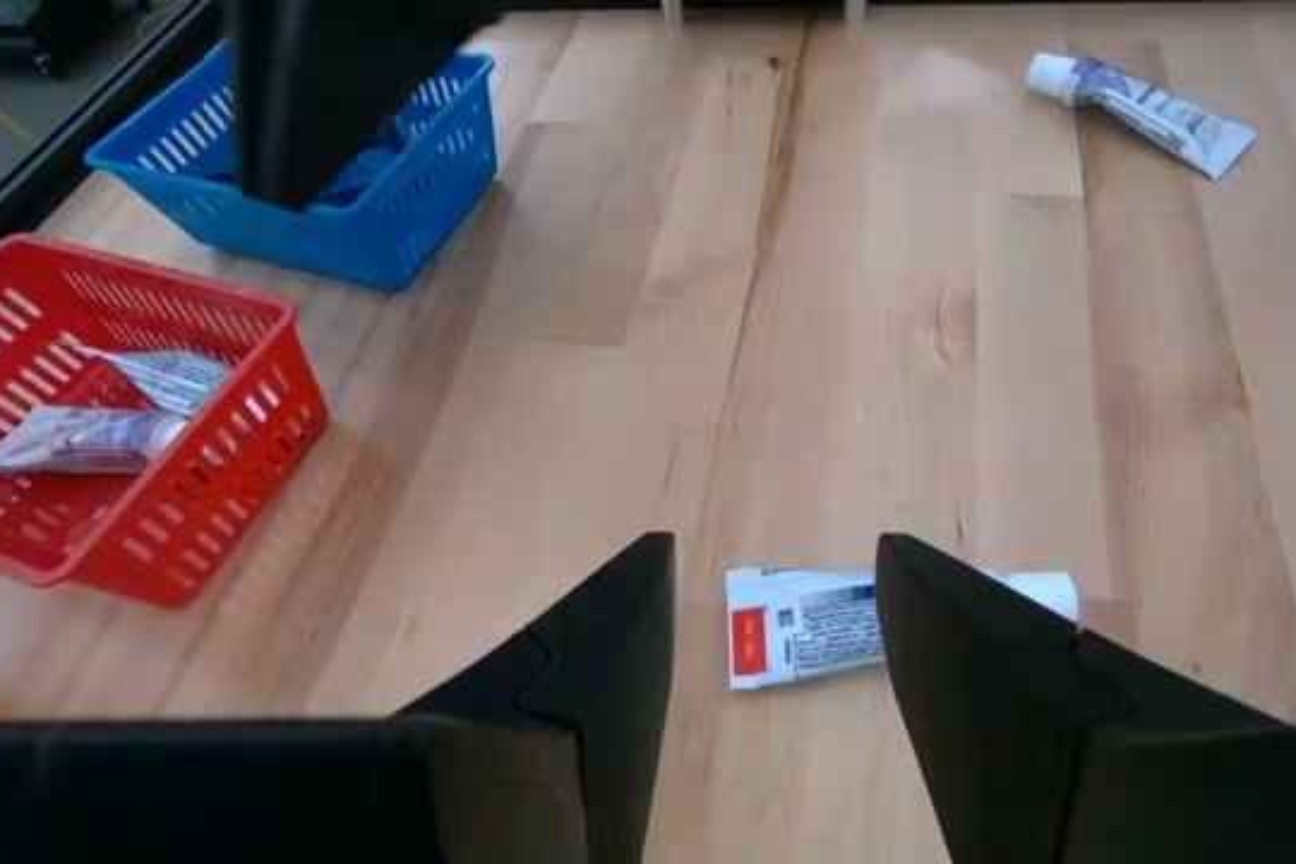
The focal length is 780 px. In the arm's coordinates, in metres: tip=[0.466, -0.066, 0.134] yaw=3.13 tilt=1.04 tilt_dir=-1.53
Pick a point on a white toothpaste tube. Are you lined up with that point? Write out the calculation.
White toothpaste tube: at (1201, 135)
Spot straight below the gripper: (789, 817)
Gap right in the image ≈ 0.200 m
Gap up in the image ≈ 0.267 m
Image right, in the arm's axes = (cos(yaw), sin(yaw)) = (cos(3.13), sin(3.13)) = (-1.000, 0.012)
Image up, in the arm's axes = (-sin(yaw), cos(yaw)) = (-0.012, -1.000)
Move = gap right · image right + gap up · image up = 0.200 · (-1.000, 0.012) + 0.267 · (-0.012, -1.000) = (-0.203, -0.265) m
Target = tip + move = (0.466, -0.066) + (-0.203, -0.265) = (0.263, -0.331) m
Distance to move = √((-0.203)² + (-0.265)²) = 0.334 m
Lined up (within 0.02 m)? 0.334 ≥ 0.02, so no
